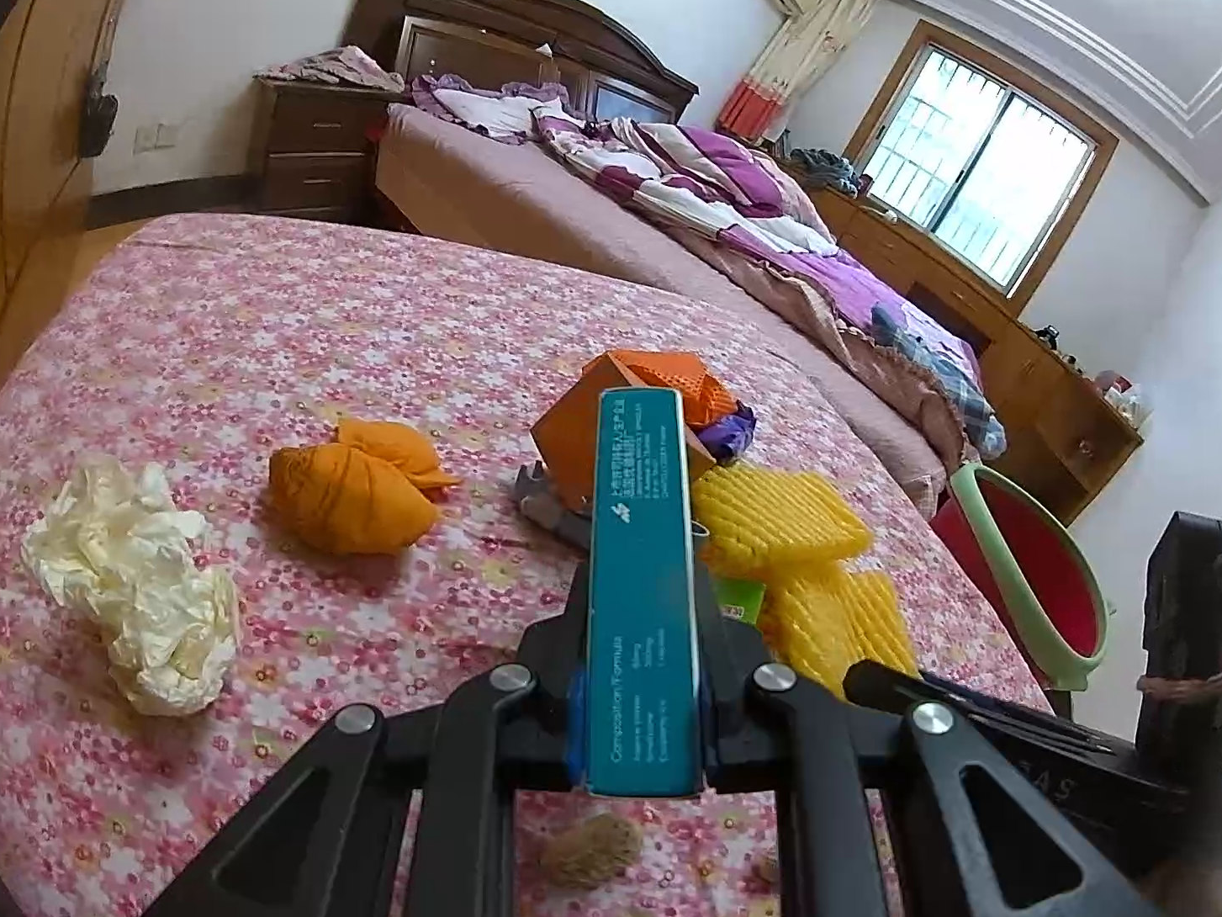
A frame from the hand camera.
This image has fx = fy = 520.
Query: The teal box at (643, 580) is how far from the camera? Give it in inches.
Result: 3.7 inches
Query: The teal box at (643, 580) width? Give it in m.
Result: 0.019 meters
